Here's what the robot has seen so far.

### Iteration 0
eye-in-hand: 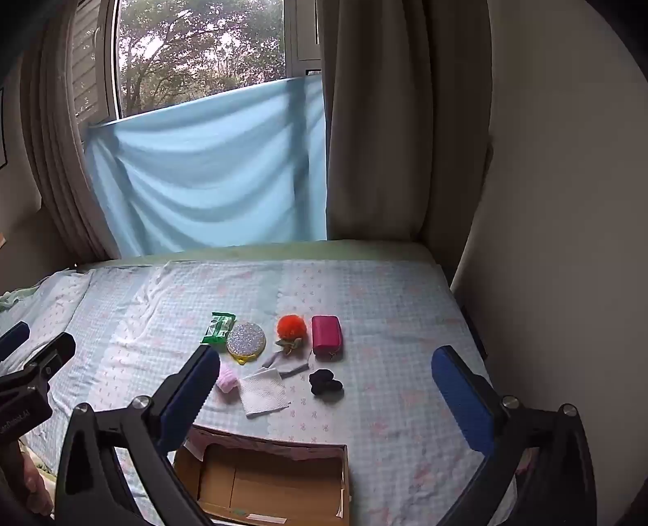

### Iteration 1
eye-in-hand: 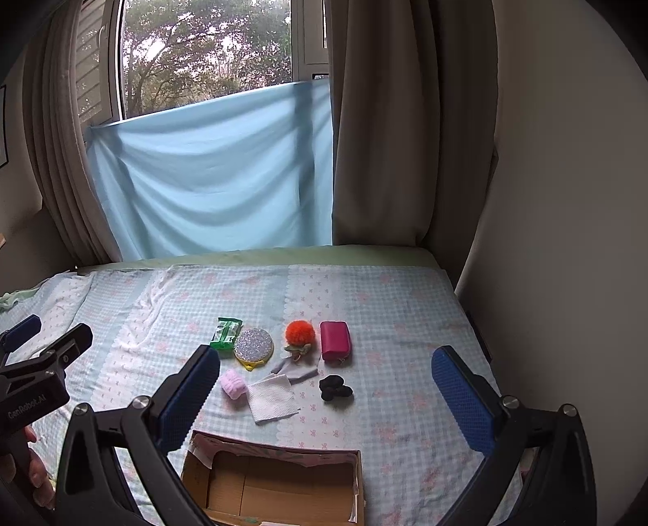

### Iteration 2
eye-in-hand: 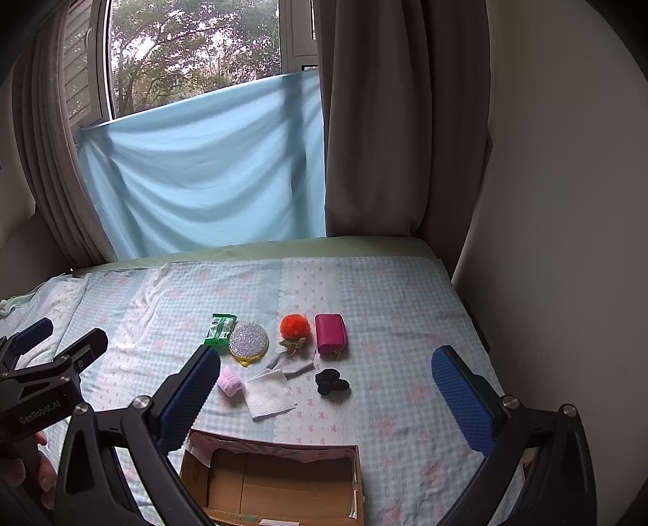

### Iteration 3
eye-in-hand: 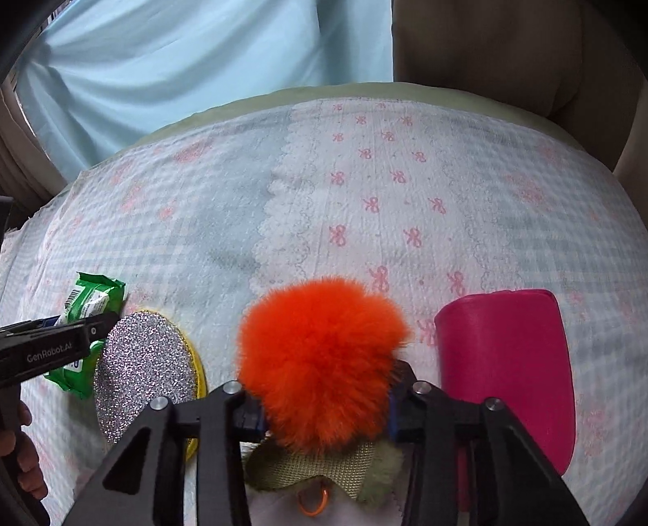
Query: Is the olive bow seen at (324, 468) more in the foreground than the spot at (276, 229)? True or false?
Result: True.
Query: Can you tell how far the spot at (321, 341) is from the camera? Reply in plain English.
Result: 0.078 m or so.
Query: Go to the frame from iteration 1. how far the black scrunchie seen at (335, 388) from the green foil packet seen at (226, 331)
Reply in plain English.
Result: That's roughly 0.322 m.
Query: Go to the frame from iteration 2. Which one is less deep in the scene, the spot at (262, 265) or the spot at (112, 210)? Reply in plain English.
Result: I'd say the spot at (262, 265).
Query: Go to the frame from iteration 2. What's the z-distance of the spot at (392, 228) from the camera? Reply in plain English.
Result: Maybe 0.910 m.
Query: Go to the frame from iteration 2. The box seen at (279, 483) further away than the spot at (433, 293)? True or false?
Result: False.
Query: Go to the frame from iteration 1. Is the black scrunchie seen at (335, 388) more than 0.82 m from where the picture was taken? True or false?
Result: False.
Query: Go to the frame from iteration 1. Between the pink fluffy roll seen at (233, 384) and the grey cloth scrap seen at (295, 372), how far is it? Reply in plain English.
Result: approx 0.149 m
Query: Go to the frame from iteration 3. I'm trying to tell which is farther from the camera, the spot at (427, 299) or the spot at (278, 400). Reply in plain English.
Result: The spot at (427, 299).
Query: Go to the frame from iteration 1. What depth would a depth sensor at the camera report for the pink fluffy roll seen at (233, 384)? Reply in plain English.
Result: 0.474 m from the camera.
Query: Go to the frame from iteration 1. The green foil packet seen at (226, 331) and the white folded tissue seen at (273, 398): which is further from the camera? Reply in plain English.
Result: The green foil packet is farther.
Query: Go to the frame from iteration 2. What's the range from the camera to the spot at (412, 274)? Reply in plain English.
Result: Somewhere near 0.754 m.
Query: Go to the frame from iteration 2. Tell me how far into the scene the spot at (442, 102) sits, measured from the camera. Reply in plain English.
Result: The spot at (442, 102) sits about 0.612 m away.
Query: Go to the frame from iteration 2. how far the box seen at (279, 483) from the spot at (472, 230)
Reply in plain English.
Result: My estimate is 0.969 m.
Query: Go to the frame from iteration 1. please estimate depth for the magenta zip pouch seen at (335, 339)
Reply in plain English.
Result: About 0.571 m from the camera.
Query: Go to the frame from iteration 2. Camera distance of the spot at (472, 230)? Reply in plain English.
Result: Close to 0.820 m.
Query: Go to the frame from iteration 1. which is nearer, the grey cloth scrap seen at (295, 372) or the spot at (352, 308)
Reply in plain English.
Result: Closer: the grey cloth scrap seen at (295, 372)
